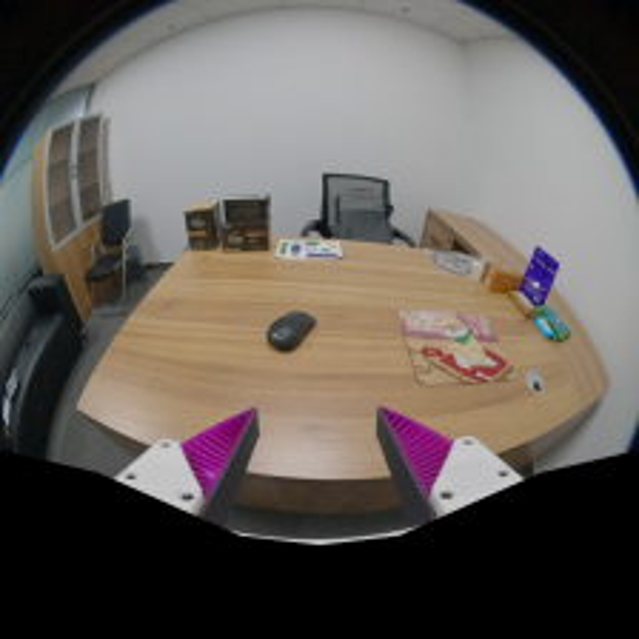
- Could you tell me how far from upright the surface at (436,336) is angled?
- 89 deg.
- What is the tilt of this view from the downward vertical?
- 49 deg.
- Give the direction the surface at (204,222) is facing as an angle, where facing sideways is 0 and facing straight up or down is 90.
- 0 deg.
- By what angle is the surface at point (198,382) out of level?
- 0 deg.
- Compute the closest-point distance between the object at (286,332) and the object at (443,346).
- 17.9 cm.
